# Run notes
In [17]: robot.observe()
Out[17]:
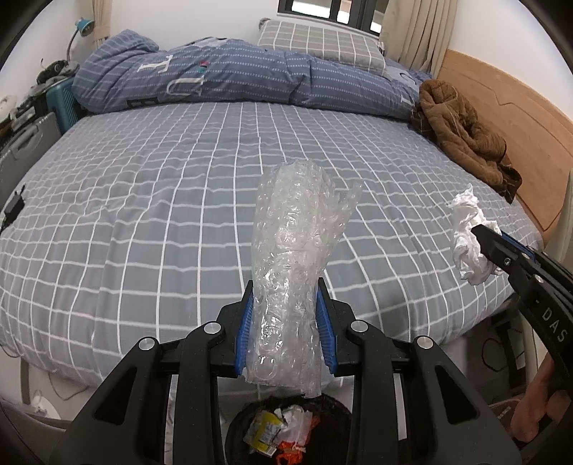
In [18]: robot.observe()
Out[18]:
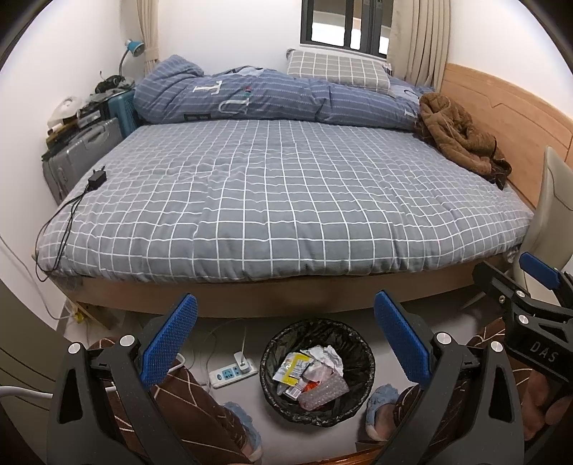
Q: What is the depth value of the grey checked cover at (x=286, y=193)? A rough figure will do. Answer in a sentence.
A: Its depth is about 49 cm.
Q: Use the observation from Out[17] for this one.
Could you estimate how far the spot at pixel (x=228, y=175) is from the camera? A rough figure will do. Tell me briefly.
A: 37 cm.
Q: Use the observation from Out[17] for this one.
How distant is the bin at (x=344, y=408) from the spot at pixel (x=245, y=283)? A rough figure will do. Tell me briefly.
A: Roughly 37 cm in a straight line.
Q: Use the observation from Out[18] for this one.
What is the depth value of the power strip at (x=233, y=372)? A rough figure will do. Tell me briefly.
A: Maybe 62 cm.
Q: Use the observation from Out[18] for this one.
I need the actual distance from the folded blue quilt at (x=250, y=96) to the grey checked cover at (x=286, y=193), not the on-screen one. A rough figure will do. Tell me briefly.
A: About 71 cm, straight-line.
